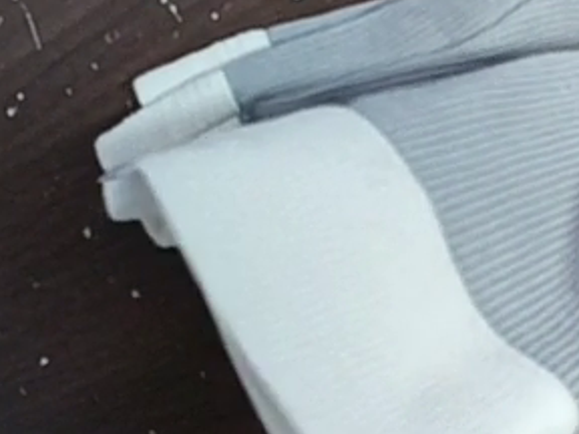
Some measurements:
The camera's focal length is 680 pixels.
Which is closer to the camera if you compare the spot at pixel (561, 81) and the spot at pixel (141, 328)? the spot at pixel (561, 81)
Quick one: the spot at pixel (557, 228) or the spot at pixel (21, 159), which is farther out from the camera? the spot at pixel (21, 159)
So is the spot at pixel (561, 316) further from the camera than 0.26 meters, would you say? no
